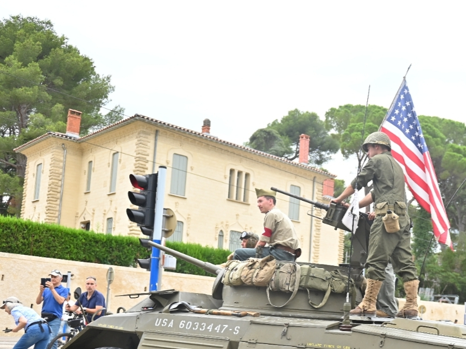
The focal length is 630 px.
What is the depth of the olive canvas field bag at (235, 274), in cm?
656.6
